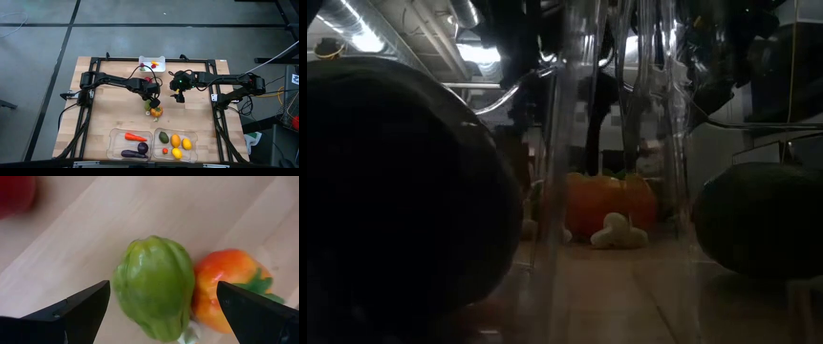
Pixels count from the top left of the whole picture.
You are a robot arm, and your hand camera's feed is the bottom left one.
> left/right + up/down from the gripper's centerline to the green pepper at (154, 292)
left 7 mm; down 4 mm
